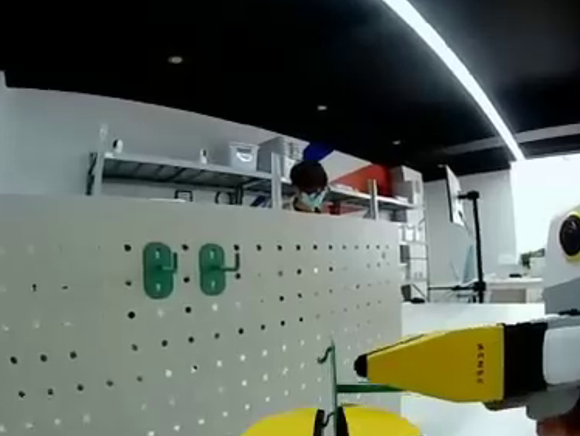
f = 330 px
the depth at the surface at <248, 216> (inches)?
12.3 inches
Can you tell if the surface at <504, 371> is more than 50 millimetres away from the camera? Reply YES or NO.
YES
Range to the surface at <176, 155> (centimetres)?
285.9 centimetres
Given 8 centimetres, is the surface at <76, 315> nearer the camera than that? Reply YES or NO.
NO
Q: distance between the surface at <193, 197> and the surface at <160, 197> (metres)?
0.337 metres
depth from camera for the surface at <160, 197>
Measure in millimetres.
2741 millimetres
